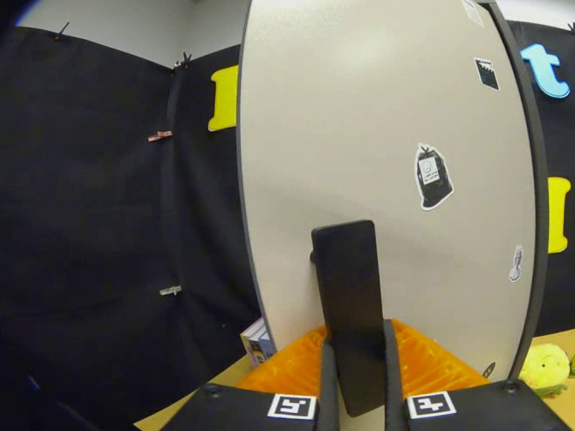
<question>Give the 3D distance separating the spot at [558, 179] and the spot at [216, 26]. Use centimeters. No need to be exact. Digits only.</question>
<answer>158</answer>
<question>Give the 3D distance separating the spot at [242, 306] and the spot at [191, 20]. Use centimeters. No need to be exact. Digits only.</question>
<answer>158</answer>
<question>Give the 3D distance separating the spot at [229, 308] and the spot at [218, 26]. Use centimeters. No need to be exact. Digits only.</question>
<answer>139</answer>
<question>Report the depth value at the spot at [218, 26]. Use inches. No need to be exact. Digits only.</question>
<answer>40</answer>
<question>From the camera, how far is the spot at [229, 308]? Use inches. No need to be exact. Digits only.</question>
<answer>40</answer>
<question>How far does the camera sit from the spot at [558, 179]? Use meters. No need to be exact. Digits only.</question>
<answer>0.57</answer>
